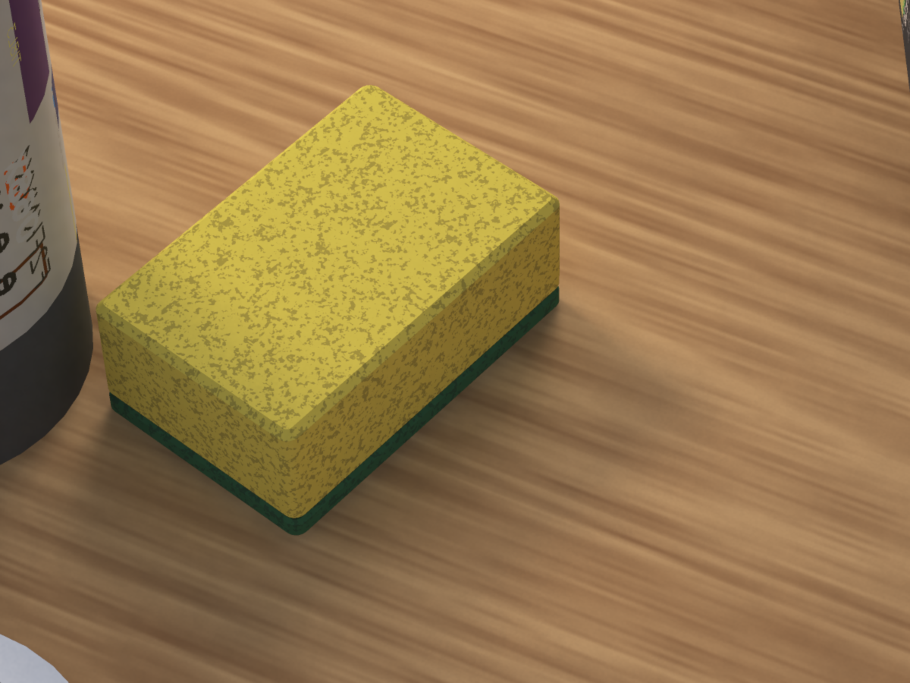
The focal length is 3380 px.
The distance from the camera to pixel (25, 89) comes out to 766 millimetres.
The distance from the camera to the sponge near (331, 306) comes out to 815 millimetres.
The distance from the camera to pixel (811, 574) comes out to 809 millimetres.
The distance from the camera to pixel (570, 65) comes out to 922 millimetres.
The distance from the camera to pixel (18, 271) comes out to 796 millimetres.
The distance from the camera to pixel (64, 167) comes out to 809 millimetres.
